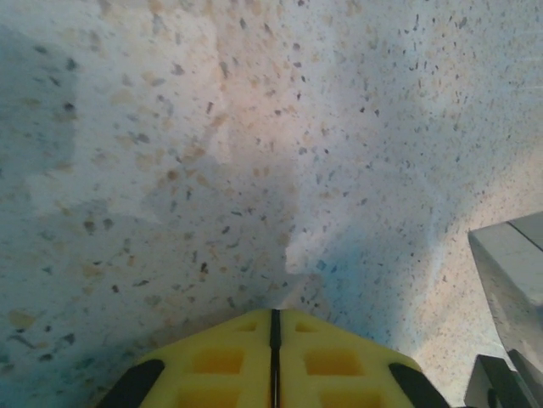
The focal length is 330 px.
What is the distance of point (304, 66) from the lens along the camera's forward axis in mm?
89

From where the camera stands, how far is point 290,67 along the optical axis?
0.086 m

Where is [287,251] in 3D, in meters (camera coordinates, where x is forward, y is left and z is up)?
(0.099, -0.005, -0.014)

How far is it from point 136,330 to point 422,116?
128 millimetres

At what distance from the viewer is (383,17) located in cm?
10.6

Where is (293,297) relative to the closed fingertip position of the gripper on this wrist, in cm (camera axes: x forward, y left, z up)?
(1.3, -0.6, 0.4)

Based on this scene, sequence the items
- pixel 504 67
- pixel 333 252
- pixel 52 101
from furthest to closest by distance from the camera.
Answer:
pixel 504 67, pixel 333 252, pixel 52 101

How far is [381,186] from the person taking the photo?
0.410 ft

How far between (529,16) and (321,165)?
0.183 meters

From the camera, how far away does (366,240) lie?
0.414ft

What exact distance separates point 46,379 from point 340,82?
10.2 cm

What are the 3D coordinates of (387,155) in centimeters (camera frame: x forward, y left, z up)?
(12.3, -4.3, 1.8)

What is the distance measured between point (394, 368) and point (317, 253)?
0.051 m

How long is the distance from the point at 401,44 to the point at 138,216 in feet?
0.343

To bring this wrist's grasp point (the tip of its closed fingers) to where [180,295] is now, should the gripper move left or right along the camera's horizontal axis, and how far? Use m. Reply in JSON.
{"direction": "left", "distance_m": 0.023}

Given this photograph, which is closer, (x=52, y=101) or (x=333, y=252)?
(x=52, y=101)

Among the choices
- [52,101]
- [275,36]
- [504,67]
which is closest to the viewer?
[52,101]

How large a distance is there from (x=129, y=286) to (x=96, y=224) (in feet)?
0.051

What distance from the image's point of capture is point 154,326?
0.076 m

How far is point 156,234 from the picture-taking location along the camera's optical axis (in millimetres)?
72

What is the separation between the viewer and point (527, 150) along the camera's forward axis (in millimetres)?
241

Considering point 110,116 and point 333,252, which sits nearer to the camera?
point 110,116

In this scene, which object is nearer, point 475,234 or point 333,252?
point 475,234

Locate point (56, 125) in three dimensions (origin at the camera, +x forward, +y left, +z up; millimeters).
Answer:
(56, 37, 13)

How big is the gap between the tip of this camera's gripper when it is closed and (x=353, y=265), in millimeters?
44

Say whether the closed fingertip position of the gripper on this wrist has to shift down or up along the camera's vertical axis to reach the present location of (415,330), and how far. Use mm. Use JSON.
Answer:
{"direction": "down", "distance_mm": 33}

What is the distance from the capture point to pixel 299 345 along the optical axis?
6.9 cm
